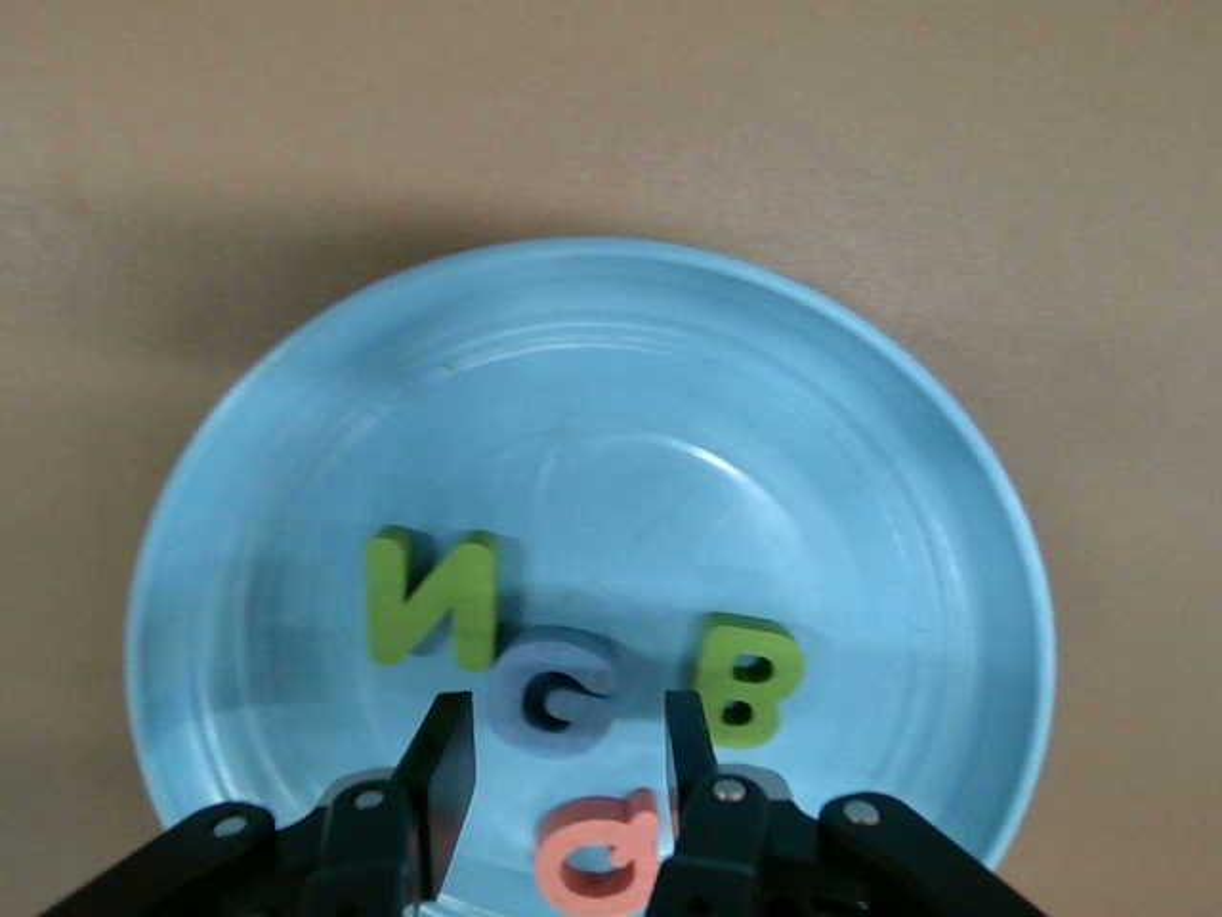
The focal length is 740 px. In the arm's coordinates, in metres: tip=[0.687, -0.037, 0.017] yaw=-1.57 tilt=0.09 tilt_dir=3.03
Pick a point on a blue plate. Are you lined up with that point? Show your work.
Blue plate: at (680, 438)
Spot straight below the gripper: (569, 711)
Error right in the picture ≈ 0.025 m
Error up in the picture ≈ 0.063 m
Picture right, in the arm's axes = (cos(yaw), sin(yaw)) = (cos(-1.57), sin(-1.57)) = (0.001, -1.000)
Picture up, in the arm's axes = (-sin(yaw), cos(yaw)) = (1.000, 0.001)
Move = error right × picture right + error up × picture up = 0.025 × (0.001, -1.000) + 0.063 × (1.000, 0.001) = (0.063, -0.025) m
Goal = tip + move = (0.687, -0.037) + (0.063, -0.025) = (0.750, -0.062) m
Length of the move = √(0.063² + (-0.025)²) = 0.068 m
Lined up (within 0.02 m)? 0.068 ≥ 0.02, so no
